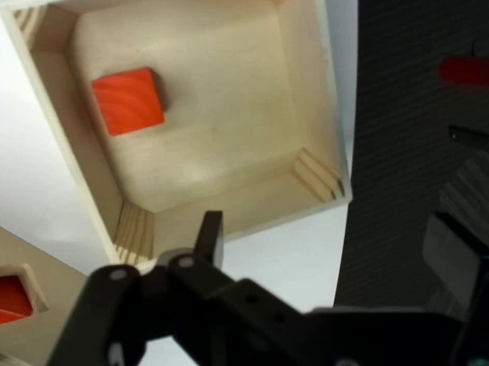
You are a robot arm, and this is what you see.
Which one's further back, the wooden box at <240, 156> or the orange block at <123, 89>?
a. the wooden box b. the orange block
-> a
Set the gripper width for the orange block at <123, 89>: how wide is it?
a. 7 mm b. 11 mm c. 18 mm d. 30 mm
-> d
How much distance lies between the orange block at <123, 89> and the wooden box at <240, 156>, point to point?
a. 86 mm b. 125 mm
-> a
